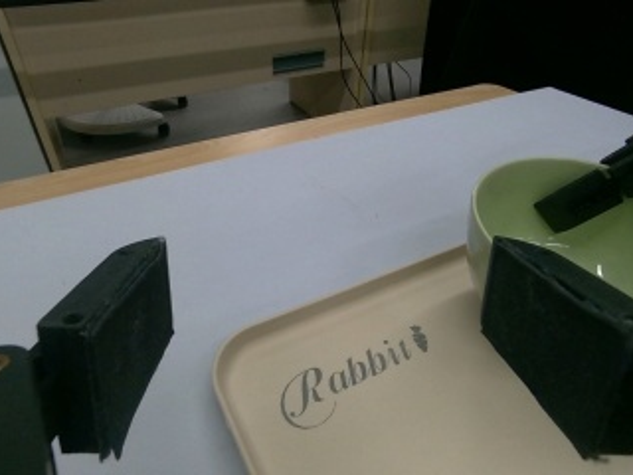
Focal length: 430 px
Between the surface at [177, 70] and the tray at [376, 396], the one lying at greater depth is the surface at [177, 70].
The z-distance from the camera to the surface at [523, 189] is 0.278 m.
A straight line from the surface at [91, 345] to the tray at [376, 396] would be 0.195 m long.
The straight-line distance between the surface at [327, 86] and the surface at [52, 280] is 1.703 m.
